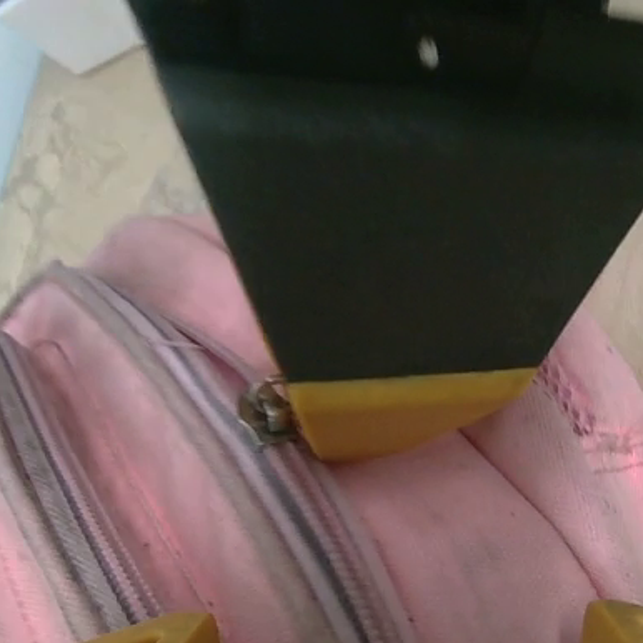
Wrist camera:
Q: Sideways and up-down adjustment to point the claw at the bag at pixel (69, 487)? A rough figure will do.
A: 0.06 metres left, then 0.01 metres up
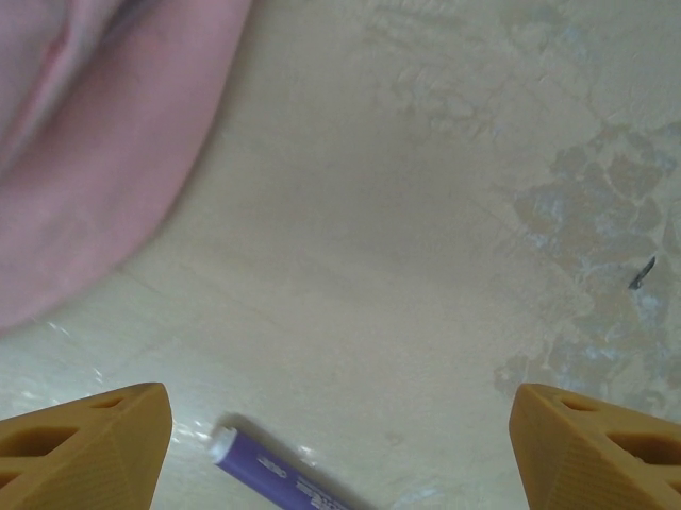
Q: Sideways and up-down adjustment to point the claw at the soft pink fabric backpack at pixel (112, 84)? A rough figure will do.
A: 0.09 metres left, then 0.06 metres up
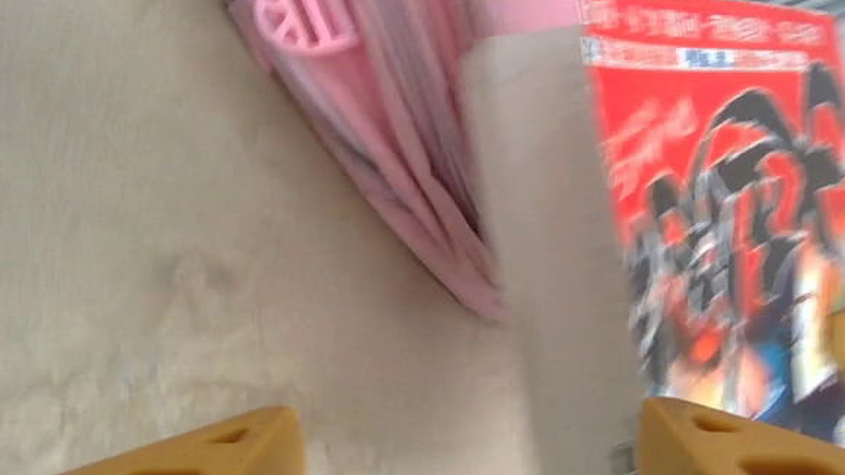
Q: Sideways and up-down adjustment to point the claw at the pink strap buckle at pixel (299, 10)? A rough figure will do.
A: 0.06 metres left, then 0.05 metres up
